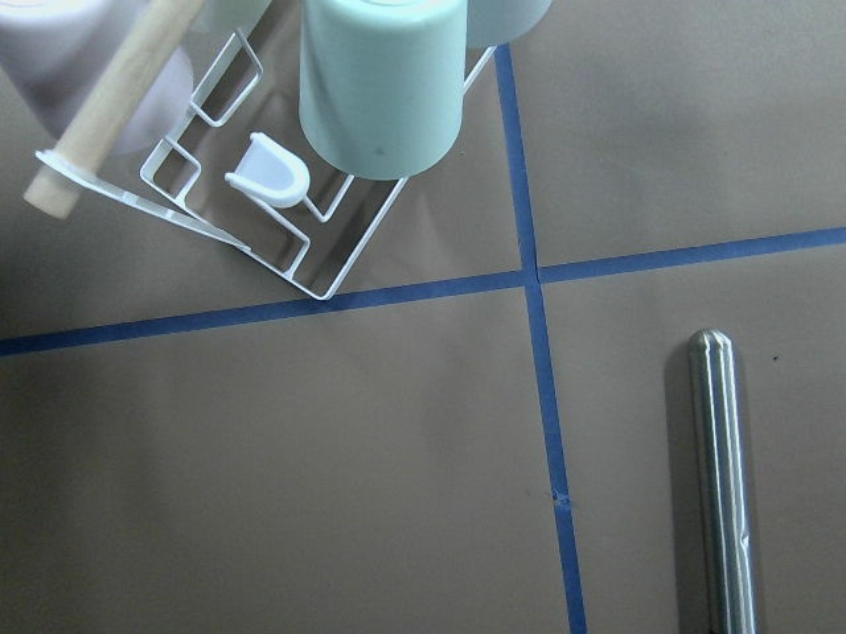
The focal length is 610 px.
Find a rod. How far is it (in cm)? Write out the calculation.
Location: (722, 488)
Edges: (700, 483), (746, 480)
Apparent size = √((746 - 700)² + (483 - 480)²) = 46 px
Physical size ≈ 2.6 cm
Depth = focal length · physical size / apparent size = 610 · 2.6 / 46 = 34.5 cm
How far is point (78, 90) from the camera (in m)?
0.24
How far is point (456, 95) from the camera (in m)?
0.26
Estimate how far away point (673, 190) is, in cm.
36.5
